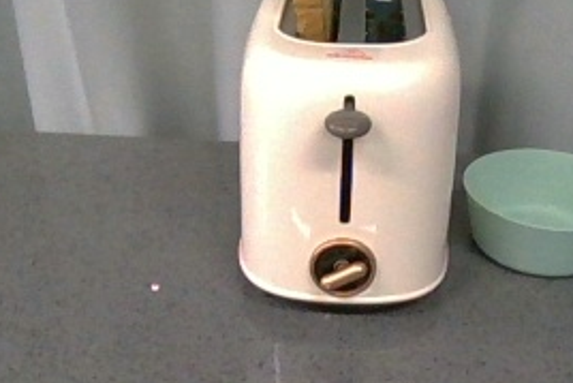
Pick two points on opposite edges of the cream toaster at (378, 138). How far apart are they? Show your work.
Real size ≈ 12.3 cm
Edge pixels: (240, 138), (456, 138)
Size in pixels = 456 − 240 = 216 px
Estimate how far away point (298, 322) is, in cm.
53.7
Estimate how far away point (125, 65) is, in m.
0.742
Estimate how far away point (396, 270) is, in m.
0.512
